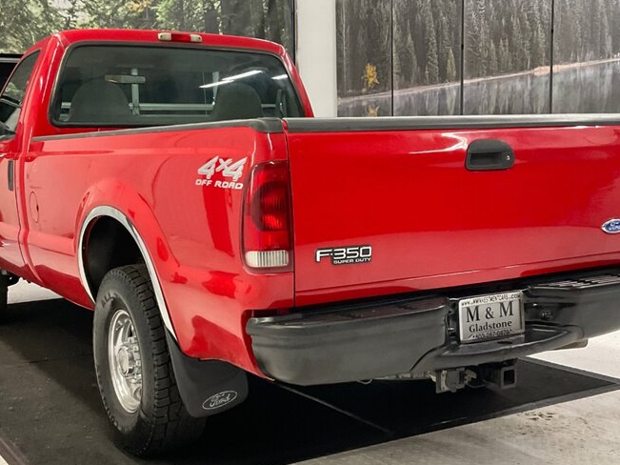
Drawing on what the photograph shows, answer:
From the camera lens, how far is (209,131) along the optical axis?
8.26 ft

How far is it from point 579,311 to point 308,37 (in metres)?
9.05

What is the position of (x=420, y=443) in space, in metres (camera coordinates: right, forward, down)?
(0.44, 3.22, 0.83)

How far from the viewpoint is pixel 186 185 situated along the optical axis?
2574 millimetres

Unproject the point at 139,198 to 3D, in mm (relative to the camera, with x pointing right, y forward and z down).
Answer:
(-592, 2837, -117)

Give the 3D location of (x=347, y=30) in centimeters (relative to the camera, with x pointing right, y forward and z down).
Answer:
(50, 1111, -273)

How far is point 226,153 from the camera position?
240 centimetres

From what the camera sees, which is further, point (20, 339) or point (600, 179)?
point (20, 339)

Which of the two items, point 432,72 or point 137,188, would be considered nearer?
point 137,188

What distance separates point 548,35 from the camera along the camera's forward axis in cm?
777

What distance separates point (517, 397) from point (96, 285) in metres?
1.98

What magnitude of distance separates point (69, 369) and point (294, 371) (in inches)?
95.6

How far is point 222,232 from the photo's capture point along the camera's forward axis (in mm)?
2393

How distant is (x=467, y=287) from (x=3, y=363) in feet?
9.49

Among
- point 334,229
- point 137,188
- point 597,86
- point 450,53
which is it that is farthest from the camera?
point 450,53

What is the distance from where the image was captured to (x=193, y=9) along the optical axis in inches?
415

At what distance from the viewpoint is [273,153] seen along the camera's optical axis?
228cm

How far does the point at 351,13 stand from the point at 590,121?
8463mm

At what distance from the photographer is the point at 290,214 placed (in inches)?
90.6

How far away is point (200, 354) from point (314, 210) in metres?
0.67

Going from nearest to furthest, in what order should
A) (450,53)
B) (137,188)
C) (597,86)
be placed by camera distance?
(137,188) < (597,86) < (450,53)

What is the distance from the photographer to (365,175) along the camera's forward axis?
243 cm
